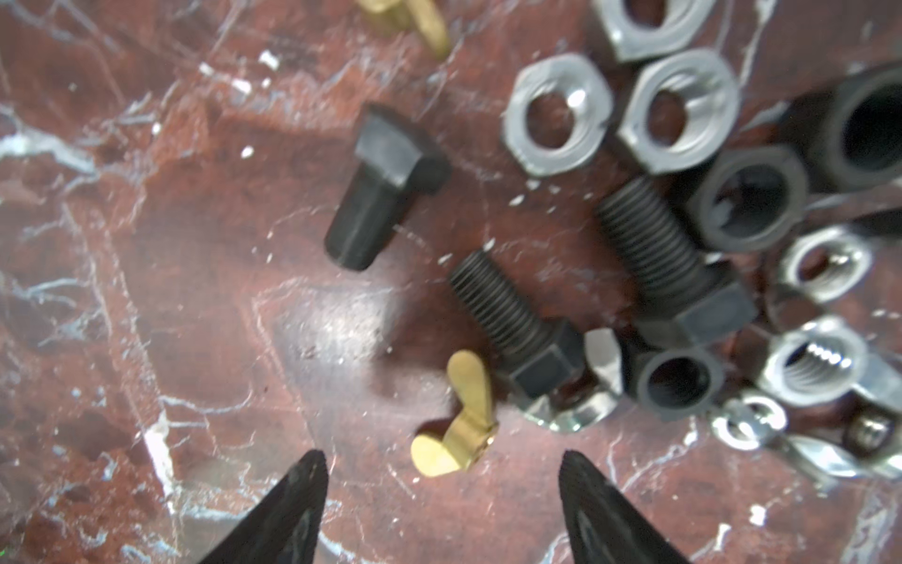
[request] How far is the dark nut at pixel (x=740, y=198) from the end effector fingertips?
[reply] ~4 inches
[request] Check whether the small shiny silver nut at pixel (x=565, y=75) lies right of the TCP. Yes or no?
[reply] yes
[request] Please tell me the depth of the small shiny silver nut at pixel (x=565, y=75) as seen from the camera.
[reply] ~3 inches
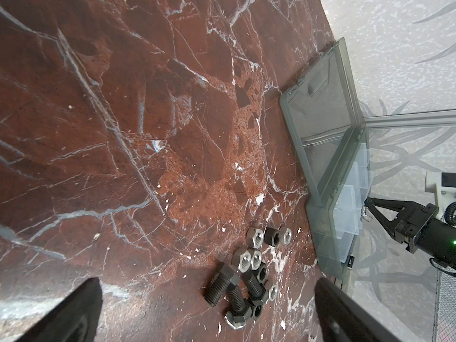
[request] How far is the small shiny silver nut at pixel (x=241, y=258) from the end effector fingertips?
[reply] ~7 inches
